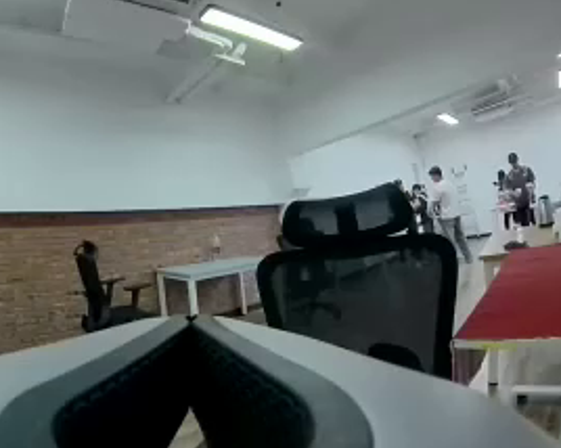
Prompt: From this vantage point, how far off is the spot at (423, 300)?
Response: 0.72 m

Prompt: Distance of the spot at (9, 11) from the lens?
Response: 1.62 m

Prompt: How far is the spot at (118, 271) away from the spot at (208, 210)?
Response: 1.20 m

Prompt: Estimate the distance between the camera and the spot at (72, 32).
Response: 1.69 m

